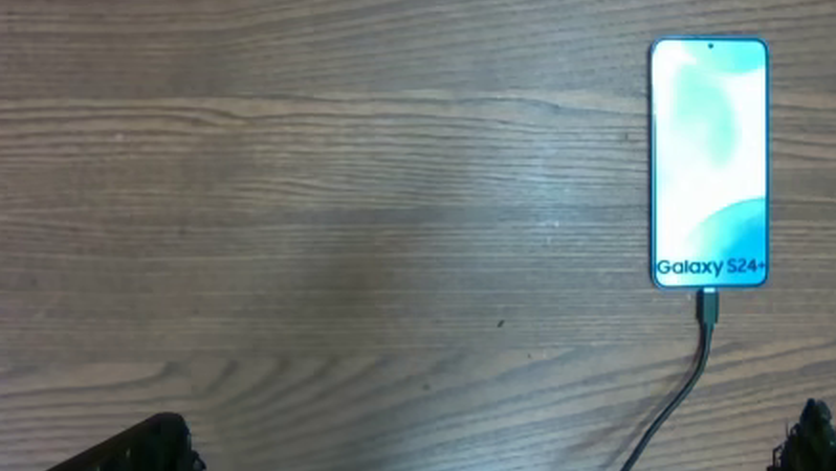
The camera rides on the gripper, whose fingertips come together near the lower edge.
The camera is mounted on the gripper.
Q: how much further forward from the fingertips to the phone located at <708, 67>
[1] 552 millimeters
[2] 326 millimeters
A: 2
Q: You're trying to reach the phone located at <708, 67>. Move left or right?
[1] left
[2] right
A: 2
